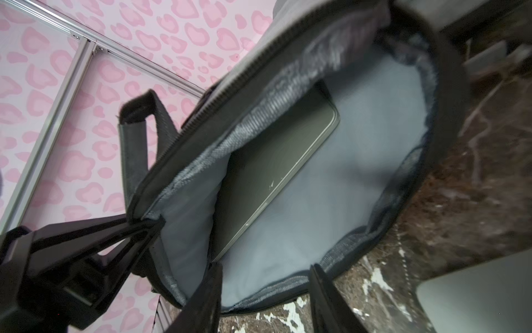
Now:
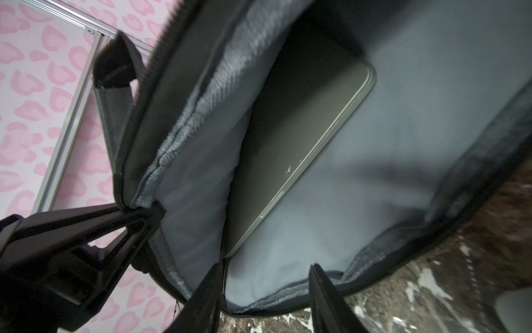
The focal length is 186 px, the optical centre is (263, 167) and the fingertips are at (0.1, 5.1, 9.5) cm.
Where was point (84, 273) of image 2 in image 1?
[94, 277]
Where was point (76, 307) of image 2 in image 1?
[88, 307]
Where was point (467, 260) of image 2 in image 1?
[403, 260]
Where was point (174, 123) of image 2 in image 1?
[192, 161]
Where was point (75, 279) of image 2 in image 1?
[87, 283]
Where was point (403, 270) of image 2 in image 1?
[360, 269]
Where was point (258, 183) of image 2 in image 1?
[245, 197]
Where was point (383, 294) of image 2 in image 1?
[346, 290]
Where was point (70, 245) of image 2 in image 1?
[87, 253]
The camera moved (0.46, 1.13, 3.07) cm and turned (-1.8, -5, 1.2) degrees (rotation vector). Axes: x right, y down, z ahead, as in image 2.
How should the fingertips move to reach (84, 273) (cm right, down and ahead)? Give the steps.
Same point in image 1: (94, 277)
Lens distortion: small
With the camera's turn undone = (94, 277) rotated by (1.8, 5, -1.2) degrees = (126, 265)
Parallax in x = 126 - 84 = 42 px
Pixels from centre = 126 - 263 = -137 px
Depth = (focal length × move right - pixels from centre × move ahead) / parallax = (186 × 0.46 - (-137) × 3.07) / 42 = (85.56 - (-420.59)) / 42 = 506.15 / 42 = 12.1 cm
Right of the camera ≈ -11.7 cm
Down from the camera ≈ 6.4 cm
Offset = (right, down, depth) - fingertips = (-11.7, 6.4, 12.1) - (0.1, 5.1, 9.5) = (-11.8, 1.3, 2.6) cm
Would closing now pinch that exact spot? no
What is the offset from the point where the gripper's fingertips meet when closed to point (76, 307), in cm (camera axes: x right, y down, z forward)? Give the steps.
Same point in image 1: (88, 307)
Lens distortion: small
With the camera's turn undone = (88, 307) rotated by (1.8, 5, -1.2) degrees = (122, 292)
Parallax in x = 122 - 76 = 46 px
Pixels from centre = 122 - 263 = -141 px
Depth = (focal length × move right - pixels from centre × move ahead) / parallax = (186 × 0.46 - (-141) × 3.07) / 46 = (85.56 - (-432.87)) / 46 = 518.43 / 46 = 11.3 cm
Right of the camera ≈ -11.4 cm
Down from the camera ≈ 7.9 cm
Offset = (right, down, depth) - fingertips = (-11.4, 7.9, 11.3) - (0.1, 5.1, 9.5) = (-11.5, 2.8, 1.8) cm
Would closing now pinch that exact spot? no
